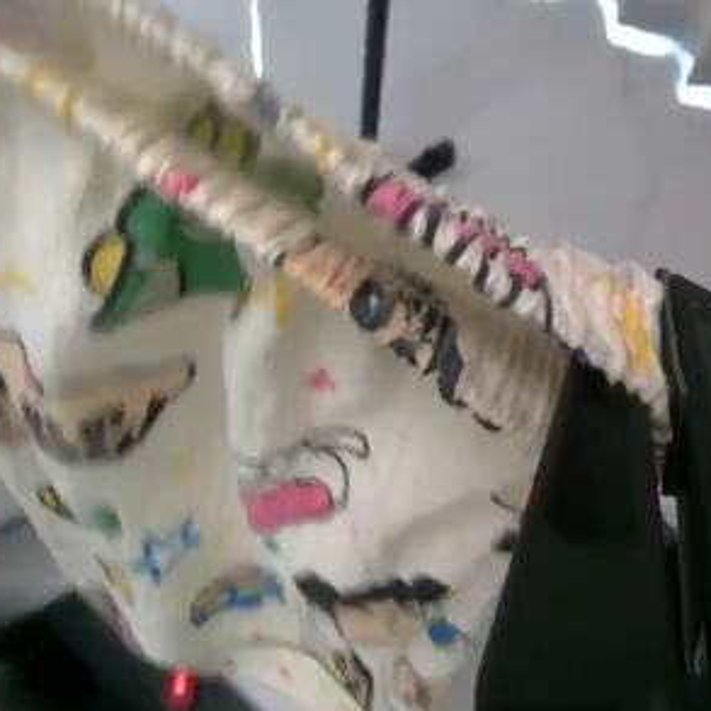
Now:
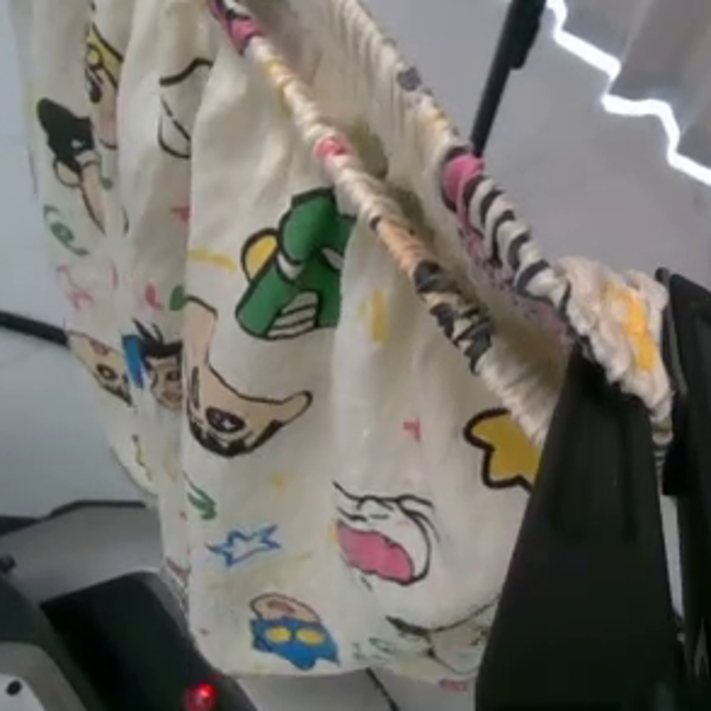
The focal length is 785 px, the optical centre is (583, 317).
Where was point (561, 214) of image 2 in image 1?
[495, 128]
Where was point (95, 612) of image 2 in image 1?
[54, 627]
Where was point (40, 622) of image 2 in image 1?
out of view
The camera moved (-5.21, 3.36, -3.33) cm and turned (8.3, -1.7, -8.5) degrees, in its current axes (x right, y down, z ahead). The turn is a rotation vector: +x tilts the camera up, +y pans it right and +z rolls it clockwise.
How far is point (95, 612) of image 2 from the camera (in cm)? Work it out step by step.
Match in image 1: (54, 627)
Lens distortion: too large to triangulate
Depth by eye ≈ 67.2 cm
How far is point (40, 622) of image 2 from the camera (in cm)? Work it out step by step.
Match in image 1: out of view, so can't triangulate
Depth by eye ≈ 46.8 cm
